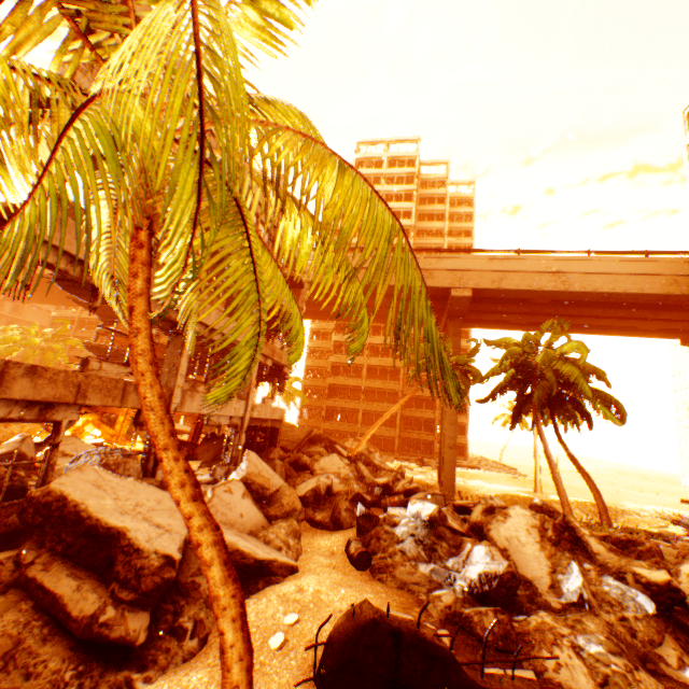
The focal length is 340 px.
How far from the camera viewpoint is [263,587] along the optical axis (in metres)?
7.23

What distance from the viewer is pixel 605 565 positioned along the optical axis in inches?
333

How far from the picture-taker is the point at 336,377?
1853 inches

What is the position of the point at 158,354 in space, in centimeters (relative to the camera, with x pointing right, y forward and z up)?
(-1169, 2169, -64)

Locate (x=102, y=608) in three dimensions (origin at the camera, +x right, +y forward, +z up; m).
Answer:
(-3.49, 4.98, -3.82)

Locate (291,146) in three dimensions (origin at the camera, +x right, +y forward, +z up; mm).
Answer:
(-464, 3002, 1721)

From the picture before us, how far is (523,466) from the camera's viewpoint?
55719mm

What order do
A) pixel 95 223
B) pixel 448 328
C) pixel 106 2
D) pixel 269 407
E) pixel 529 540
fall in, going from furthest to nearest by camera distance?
pixel 448 328
pixel 269 407
pixel 529 540
pixel 95 223
pixel 106 2

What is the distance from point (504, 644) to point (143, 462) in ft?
31.7

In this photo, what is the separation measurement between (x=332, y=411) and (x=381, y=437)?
943cm

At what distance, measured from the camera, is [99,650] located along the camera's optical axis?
4.96 metres

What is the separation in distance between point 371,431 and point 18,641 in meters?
20.7

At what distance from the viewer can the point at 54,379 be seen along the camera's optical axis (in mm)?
6934

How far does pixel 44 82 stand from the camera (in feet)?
8.50

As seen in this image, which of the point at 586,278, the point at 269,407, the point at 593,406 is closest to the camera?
the point at 269,407

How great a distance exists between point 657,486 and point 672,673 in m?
66.4

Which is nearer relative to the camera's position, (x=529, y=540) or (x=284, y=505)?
(x=529, y=540)

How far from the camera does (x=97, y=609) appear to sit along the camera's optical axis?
4.97 m

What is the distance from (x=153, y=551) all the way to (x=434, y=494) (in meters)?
10.9

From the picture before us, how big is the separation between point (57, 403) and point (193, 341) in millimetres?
4133

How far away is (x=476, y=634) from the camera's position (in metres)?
6.95

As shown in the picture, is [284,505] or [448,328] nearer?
[284,505]
